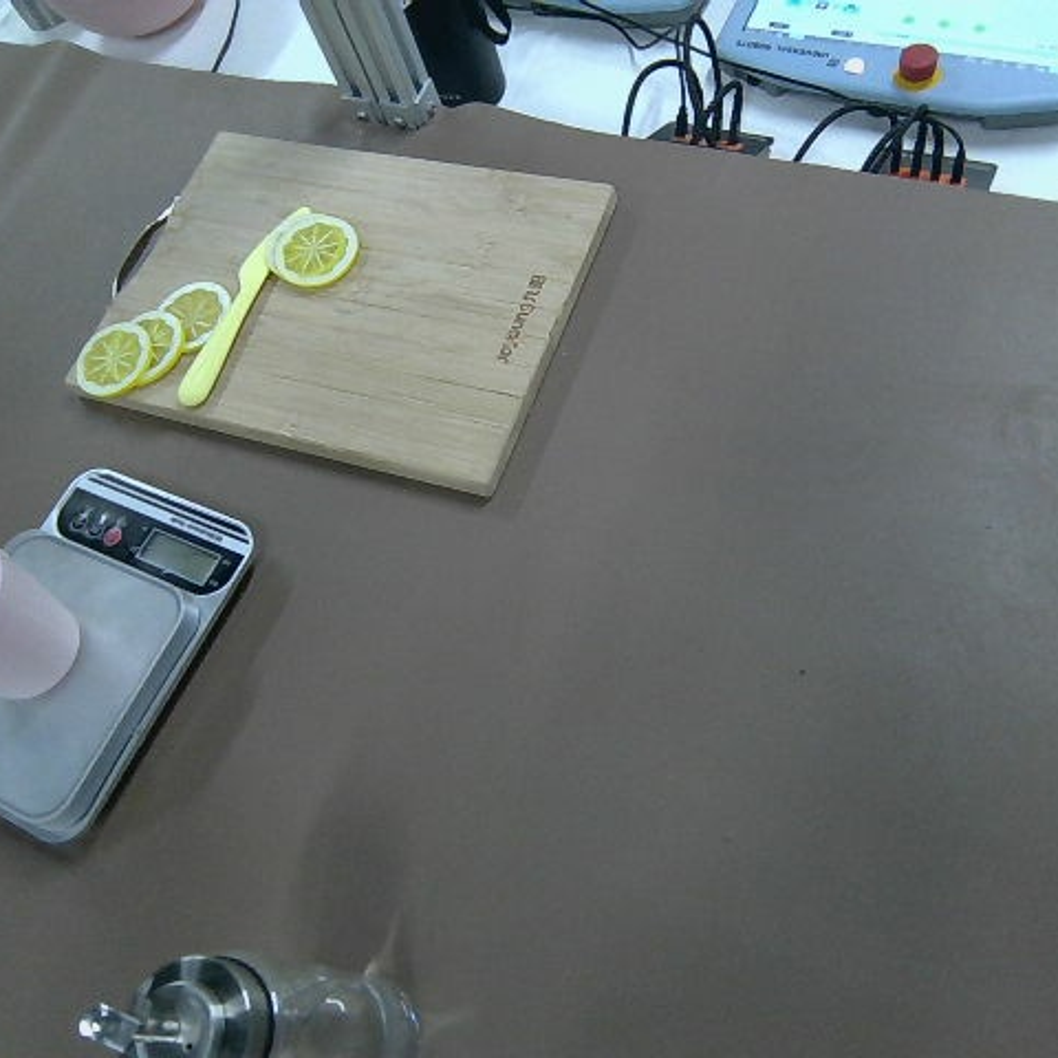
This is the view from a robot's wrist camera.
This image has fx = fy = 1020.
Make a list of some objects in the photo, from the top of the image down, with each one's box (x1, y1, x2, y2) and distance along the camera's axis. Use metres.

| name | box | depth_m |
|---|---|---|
| wooden cutting board | [101, 132, 617, 496] | 0.653 |
| yellow knife | [179, 207, 311, 408] | 0.671 |
| lemon slice | [271, 212, 359, 287] | 0.703 |
| lemon slice | [159, 282, 231, 353] | 0.706 |
| lemon slice | [132, 311, 185, 386] | 0.693 |
| lemon slice | [75, 324, 150, 397] | 0.695 |
| clear glass bottle | [79, 954, 419, 1058] | 0.351 |

